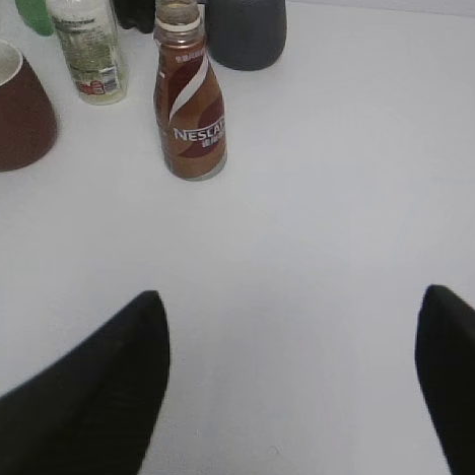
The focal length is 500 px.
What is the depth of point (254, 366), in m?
0.352
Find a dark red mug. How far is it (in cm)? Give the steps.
Pixel: (13, 111)
Edge pixels: (15, 47), (15, 167)
Span in pixels = 167 - 47 = 120 px
True span ≈ 9.9 cm
Distance from the camera = focal length * true span / span in pixels = 500 * 9.9 / 120 = 41.2 cm
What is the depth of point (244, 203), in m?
0.433
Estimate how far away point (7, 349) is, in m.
0.347
